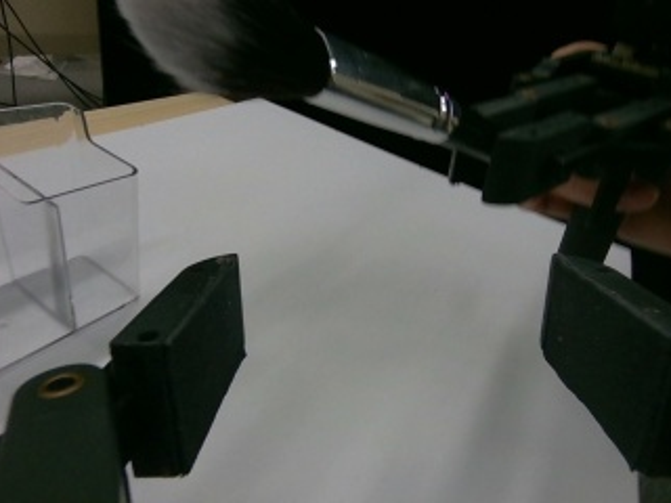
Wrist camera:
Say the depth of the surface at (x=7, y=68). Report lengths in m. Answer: Maybe 2.132 meters.
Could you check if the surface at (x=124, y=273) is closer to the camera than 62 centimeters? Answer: yep
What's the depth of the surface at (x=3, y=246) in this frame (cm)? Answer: I'd say 19.5 centimeters.
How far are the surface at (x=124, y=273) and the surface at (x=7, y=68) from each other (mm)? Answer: About 2469 millimeters apart.
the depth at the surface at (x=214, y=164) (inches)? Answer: Approximately 17.7 inches.
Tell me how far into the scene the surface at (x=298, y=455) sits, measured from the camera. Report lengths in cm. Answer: I'd estimate 22.2 centimeters.
